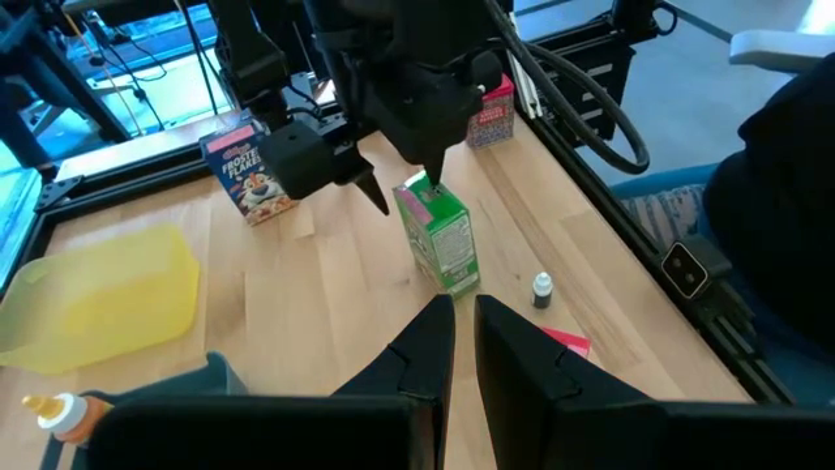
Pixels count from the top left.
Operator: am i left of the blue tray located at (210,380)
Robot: No.
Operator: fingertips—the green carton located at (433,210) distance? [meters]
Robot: ~0.259 m.
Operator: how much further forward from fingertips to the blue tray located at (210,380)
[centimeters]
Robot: ~23.8 cm.
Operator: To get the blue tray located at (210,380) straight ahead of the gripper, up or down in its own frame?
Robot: Down.
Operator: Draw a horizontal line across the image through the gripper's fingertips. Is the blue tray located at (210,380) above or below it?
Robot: Below.
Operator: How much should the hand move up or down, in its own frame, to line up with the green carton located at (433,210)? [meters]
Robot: Down: 0.046 m.
